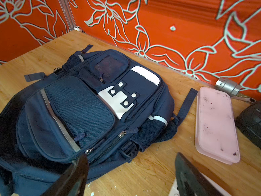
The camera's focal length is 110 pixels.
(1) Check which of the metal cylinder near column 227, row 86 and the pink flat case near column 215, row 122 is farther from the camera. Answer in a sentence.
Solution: In this photo, of the metal cylinder near column 227, row 86 and the pink flat case near column 215, row 122, the more distant one is the metal cylinder.
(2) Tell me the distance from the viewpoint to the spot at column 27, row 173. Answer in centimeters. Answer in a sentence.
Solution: The distance between the lens and the spot at column 27, row 173 is 19.4 centimeters.
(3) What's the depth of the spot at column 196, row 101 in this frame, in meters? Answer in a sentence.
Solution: The spot at column 196, row 101 lies at roughly 0.377 meters from the camera.
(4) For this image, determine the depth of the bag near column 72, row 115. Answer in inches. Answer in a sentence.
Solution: The bag near column 72, row 115 is at a depth of 11.1 inches.
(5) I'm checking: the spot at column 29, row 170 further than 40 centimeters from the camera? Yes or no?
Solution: No.
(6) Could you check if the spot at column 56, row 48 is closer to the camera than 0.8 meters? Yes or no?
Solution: Yes.
